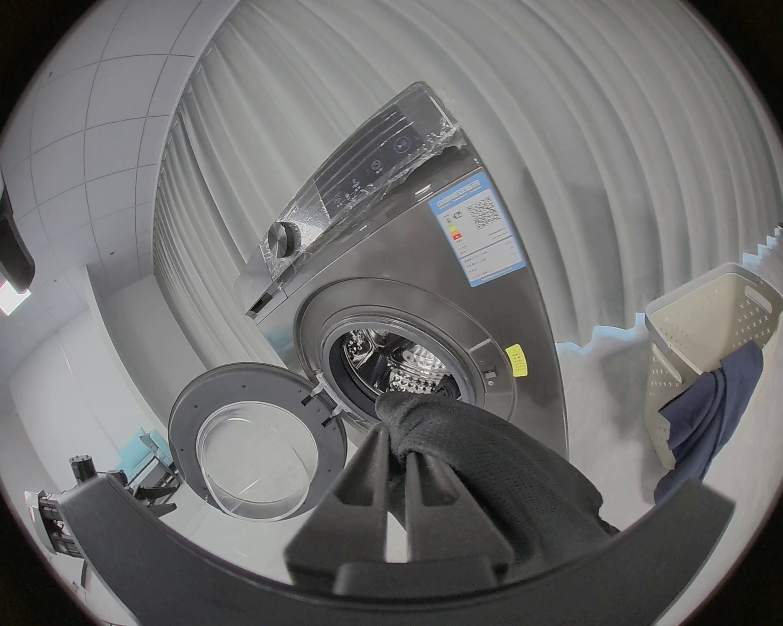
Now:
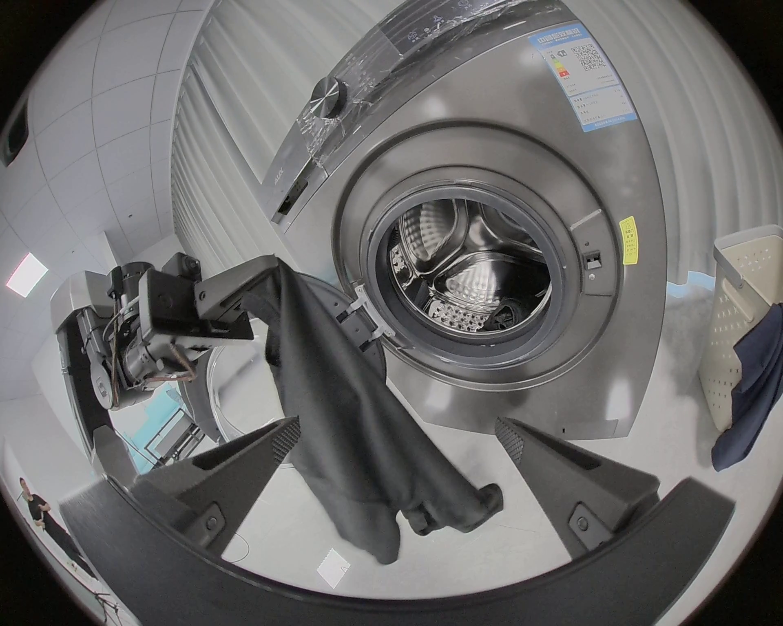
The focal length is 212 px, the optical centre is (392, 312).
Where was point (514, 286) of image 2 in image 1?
hidden
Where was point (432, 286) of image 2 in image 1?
[390, 357]
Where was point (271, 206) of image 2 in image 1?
[246, 303]
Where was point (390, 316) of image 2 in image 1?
[345, 398]
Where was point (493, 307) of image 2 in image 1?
[444, 375]
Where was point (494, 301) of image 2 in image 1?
[445, 369]
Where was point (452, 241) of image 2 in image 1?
hidden
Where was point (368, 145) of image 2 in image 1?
[313, 283]
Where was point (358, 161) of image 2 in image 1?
[308, 292]
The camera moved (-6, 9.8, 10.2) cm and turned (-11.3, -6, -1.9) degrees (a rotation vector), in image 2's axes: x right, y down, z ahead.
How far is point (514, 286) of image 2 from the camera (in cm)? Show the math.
Same point in image 1: hidden, so can't triangulate
Depth ≈ 55.8 cm
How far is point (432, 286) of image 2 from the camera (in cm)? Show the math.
Same point in image 1: (390, 357)
Lens distortion: small
Corrected for the turn = (390, 357) rotated by (11.3, 6, 1.9) degrees = (411, 315)
Shift in y = 315 - 286 = 29 px
Pixels from centre = 315 - 312 = 3 px
Depth = (focal length · move down - pixels from centre · move ahead) / shift = (212 · 9.8 - 3 · 10.2) / 29 = (2077.6 - 30.6) / 29 = 2047 / 29 = 70.6 cm
